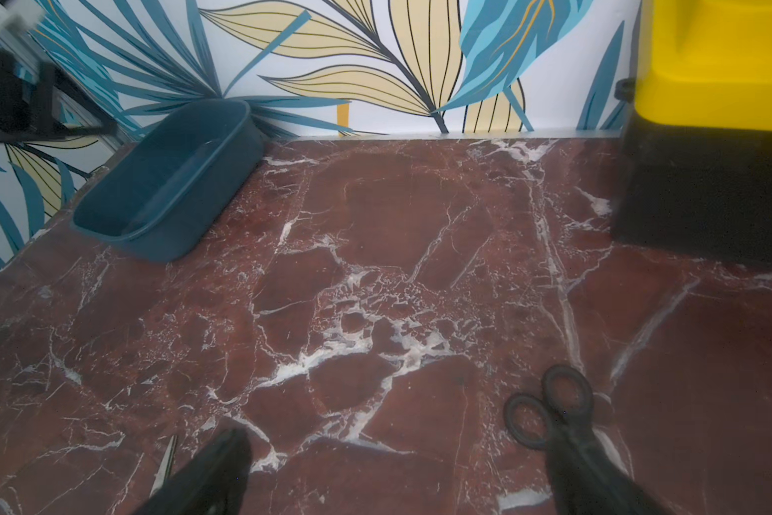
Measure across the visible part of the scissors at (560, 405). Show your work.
Actual size ≈ 6.2 cm
Endpoints: (504, 416), (593, 400)
Size in pixels = sqrt((593 - 504)^2 + (416 - 400)^2) = 90 px
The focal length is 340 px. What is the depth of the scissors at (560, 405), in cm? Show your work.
Distance from the camera = focal length * actual size / size in pixels = 340 * 6.2 / 90 = 23.4 cm
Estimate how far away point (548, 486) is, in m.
0.221
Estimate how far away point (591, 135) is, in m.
0.389
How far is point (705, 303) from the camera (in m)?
0.259
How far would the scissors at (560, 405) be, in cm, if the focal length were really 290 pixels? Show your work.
Distance from the camera = focal length * actual size / size in pixels = 290 * 6.2 / 90 = 20.0 cm
